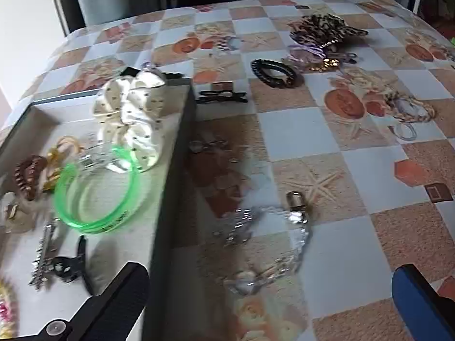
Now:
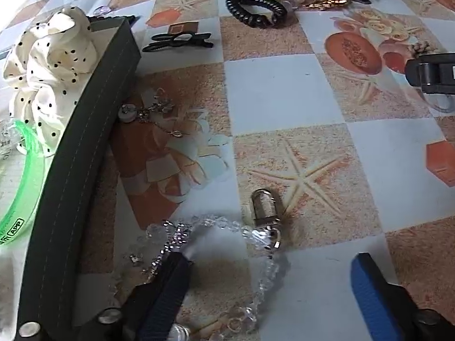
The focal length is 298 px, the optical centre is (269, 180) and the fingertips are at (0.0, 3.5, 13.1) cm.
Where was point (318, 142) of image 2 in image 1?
[324, 163]
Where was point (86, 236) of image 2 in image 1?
[176, 224]
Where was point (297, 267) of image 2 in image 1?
[317, 234]
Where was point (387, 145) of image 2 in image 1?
[368, 164]
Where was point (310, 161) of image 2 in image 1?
[320, 175]
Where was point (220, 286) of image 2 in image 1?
[272, 247]
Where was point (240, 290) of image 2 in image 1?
[285, 248]
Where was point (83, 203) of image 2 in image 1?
[176, 202]
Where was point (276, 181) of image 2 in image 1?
[300, 187]
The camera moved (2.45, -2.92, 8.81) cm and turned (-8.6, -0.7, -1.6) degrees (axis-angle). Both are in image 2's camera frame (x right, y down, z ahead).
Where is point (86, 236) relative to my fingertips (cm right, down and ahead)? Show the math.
Same point in image 1: (176, 224)
Lens distortion: too large to triangulate
Depth by eye ≈ 12.6 cm
Right of the camera ≈ -9.1 cm
Down from the camera ≈ 2.8 cm
Offset = (right, down, depth) - fingertips = (-9.1, 2.8, 12.6) - (0.0, 3.5, 13.1) = (-9.1, -0.7, -0.5) cm
Between the fingers? no
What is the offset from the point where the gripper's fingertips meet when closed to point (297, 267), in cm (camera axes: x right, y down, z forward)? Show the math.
Same point in image 1: (317, 234)
Lens distortion: small
Without the rotation = (317, 234) rotated by (8.6, 0.7, 1.6) degrees = (319, 190)
Disparity in y = 190 - 267 = -77 px
Pixels from centre = 190 - 180 = 10 px
Depth = (focal length · move down - pixels from centre · move ahead) / disparity = (298 · (-2.92) - 10 · 8.81) / (-77) = (-870.16 - 88.1) / (-77) = -958.26 / (-77) = 12.4 cm
Right of the camera = (x - centre x) · depth / focal length = (297 - 269) · 12.4 / 298 = 1.2 cm
Down from the camera = (y - centre y) · depth / focal length = (267 - 180) · 12.4 / 298 = 3.6 cm
Offset = (right, down, depth) - fingertips = (1.2, 3.6, 12.4) - (0.0, 3.5, 13.1) = (1.2, 0.1, -0.7) cm
Between the fingers? yes
